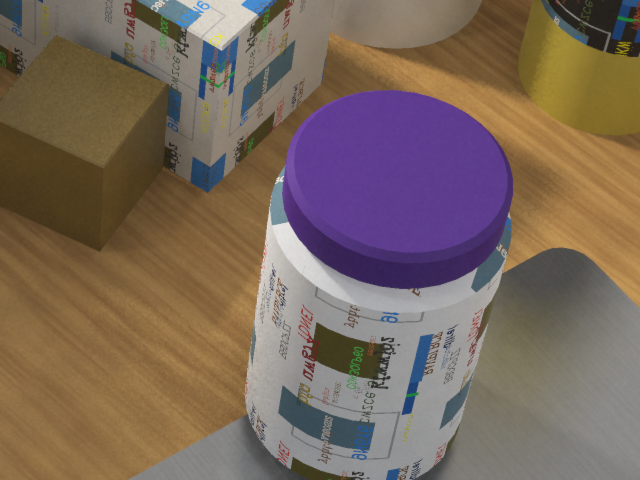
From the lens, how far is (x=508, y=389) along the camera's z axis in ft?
2.20

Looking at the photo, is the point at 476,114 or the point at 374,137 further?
the point at 476,114

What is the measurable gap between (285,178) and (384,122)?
3.3 cm

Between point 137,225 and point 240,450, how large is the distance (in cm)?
9.5

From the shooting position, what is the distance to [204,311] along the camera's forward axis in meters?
0.68

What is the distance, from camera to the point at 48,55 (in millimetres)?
683

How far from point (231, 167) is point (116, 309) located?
0.235 feet

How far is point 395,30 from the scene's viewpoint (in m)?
0.76

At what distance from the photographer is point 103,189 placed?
26.12 inches

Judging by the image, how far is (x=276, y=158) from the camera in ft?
2.37

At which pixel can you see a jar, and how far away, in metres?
(376,286), 0.563 metres

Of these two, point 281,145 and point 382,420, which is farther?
point 281,145

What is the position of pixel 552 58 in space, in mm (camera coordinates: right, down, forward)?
(81, -64, 732)

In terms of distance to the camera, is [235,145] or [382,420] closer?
[382,420]

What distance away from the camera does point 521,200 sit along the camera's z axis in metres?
0.72

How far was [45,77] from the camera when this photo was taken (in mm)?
676

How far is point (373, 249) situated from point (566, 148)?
205 millimetres

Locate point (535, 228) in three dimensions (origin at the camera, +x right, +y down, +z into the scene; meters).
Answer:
(0.074, -0.004, 0.714)
